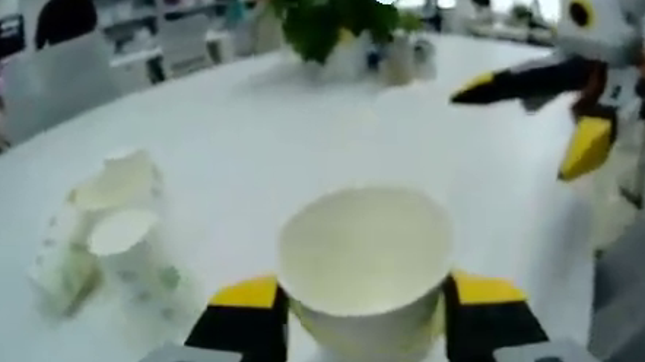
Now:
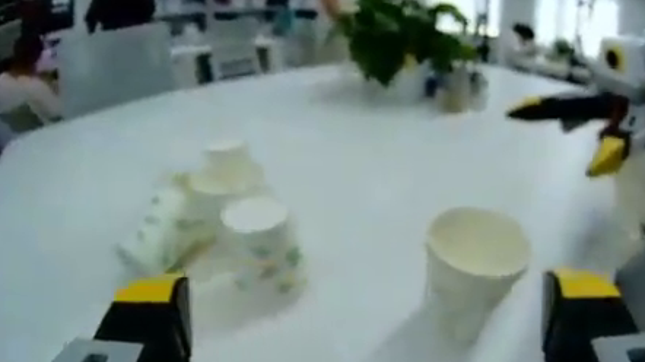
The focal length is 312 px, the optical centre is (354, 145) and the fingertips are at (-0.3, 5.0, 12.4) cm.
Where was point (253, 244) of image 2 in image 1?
[116, 267]
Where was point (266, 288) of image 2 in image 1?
[147, 314]
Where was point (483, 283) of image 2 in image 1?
[378, 321]
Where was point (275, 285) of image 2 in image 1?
[156, 310]
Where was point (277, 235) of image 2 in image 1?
[141, 255]
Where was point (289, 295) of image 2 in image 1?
[175, 321]
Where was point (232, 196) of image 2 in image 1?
[109, 211]
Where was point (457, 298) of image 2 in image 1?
[346, 345]
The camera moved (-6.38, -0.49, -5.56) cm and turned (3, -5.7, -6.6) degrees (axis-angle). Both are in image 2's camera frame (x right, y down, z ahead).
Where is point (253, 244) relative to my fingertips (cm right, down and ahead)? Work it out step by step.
In image 1: (116, 267)
Lens distortion: too large to triangulate
Depth by eye ≈ 19.7 cm
Right of the camera ≈ -6.9 cm
Down from the camera ≈ 6.7 cm
Offset = (right, down, depth) − fingertips = (-6.9, 6.7, 19.7) − (-0.3, 5.0, 12.4) = (-6.6, 1.7, 7.3) cm
Between the fingers? no
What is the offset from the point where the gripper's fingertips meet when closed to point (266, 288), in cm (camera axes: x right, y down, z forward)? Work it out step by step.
In image 1: (147, 314)
Lens distortion: too large to triangulate
Depth by eye ≈ 21.3 cm
Right of the camera ≈ -6.7 cm
Down from the camera ≈ 10.9 cm
Offset = (right, down, depth) − fingertips = (-6.7, 10.9, 21.3) − (-0.3, 5.0, 12.4) = (-6.4, 5.9, 8.9) cm
Between the fingers? no
